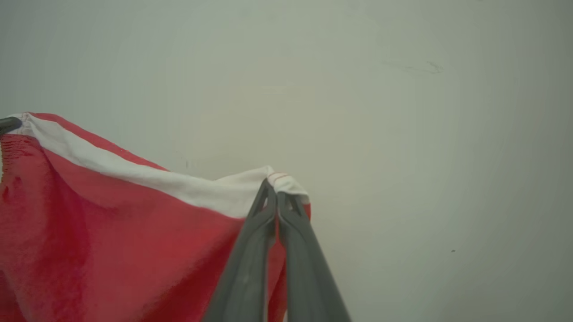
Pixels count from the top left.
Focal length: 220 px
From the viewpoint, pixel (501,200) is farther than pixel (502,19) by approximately 5 cm.
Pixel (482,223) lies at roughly 37 cm from the camera.
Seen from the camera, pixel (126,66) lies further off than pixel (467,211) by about 13 cm.
